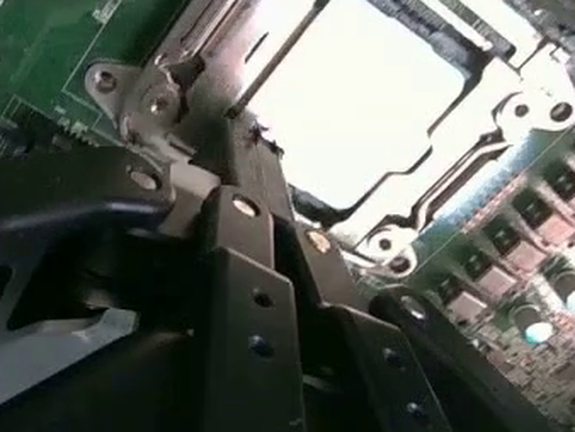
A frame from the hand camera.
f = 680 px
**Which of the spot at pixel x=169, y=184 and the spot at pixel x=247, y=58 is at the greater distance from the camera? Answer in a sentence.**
That's the spot at pixel x=247, y=58.

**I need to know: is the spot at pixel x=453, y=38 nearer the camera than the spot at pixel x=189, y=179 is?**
no

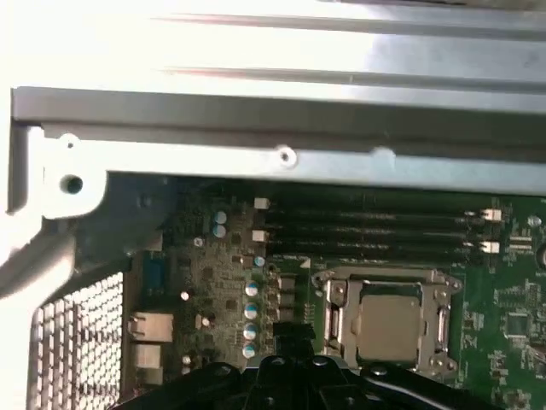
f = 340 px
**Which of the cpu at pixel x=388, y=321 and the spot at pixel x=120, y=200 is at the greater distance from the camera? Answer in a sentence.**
That's the cpu at pixel x=388, y=321.

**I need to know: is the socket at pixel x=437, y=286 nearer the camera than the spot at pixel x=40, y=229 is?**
no

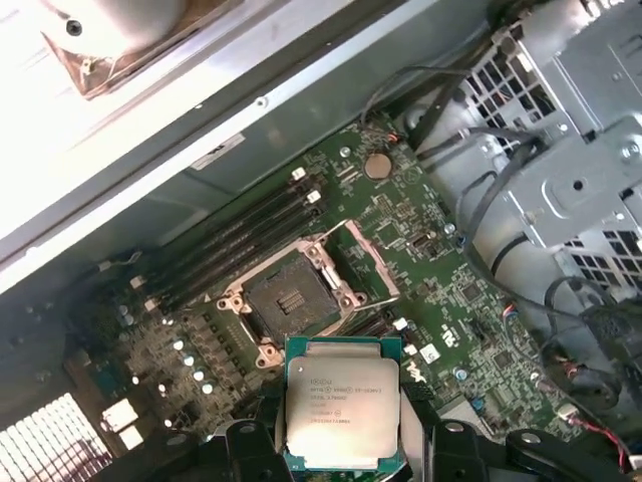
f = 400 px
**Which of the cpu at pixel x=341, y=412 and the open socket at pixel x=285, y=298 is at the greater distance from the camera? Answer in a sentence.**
That's the open socket.

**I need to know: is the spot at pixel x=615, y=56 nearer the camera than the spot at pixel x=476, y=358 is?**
yes

